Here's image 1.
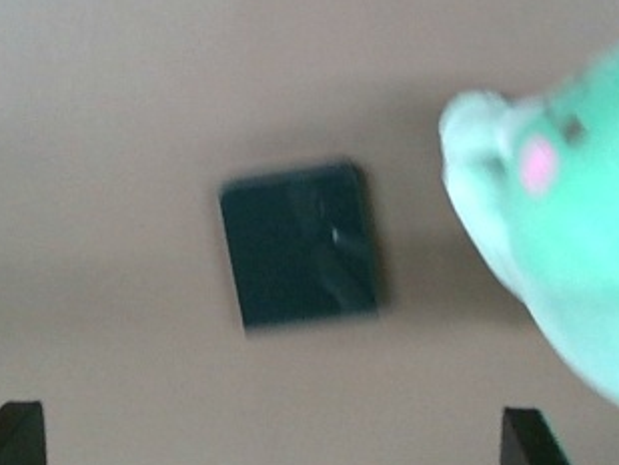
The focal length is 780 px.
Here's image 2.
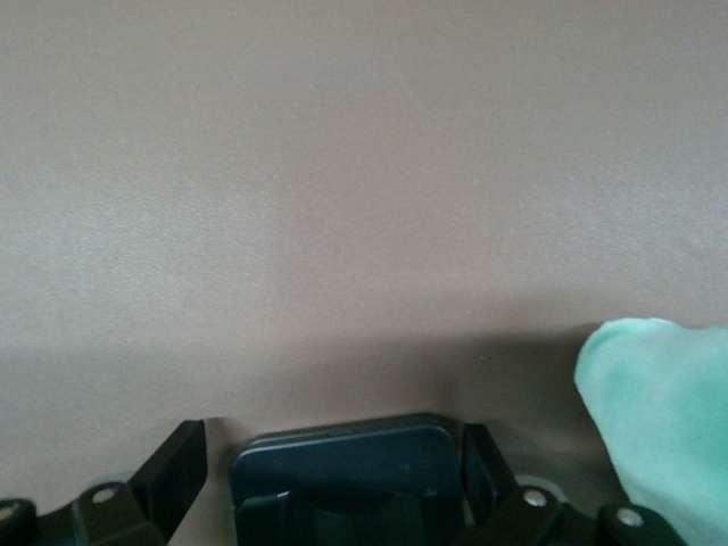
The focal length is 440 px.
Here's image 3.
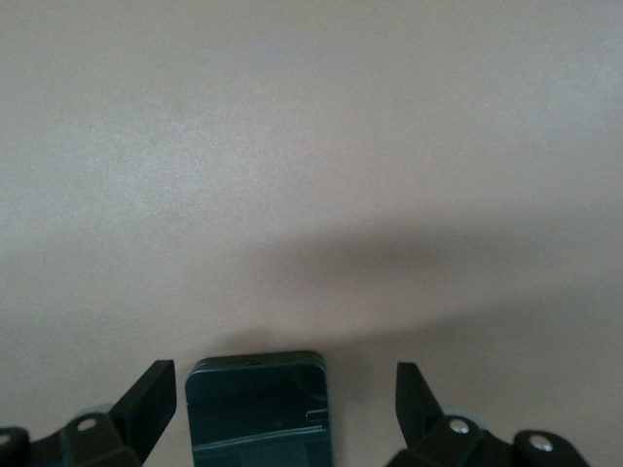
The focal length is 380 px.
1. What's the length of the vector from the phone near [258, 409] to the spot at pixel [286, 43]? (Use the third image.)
18.8 centimeters
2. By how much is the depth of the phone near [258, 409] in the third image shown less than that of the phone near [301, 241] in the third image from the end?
21.2 centimeters
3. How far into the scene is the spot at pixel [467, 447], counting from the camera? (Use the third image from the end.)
44.3 centimeters
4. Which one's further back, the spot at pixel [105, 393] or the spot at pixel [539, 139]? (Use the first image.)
the spot at pixel [105, 393]
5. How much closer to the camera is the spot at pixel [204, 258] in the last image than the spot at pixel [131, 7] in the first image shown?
18.3 centimeters
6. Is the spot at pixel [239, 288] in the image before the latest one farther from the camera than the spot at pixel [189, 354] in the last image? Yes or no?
no
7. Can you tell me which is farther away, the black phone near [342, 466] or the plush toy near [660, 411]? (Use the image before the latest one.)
the black phone
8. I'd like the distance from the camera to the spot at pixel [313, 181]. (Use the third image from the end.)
39.4 centimeters
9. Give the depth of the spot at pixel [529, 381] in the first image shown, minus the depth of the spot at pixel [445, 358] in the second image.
27.8 centimeters
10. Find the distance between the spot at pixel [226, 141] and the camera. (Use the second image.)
15.7 centimeters
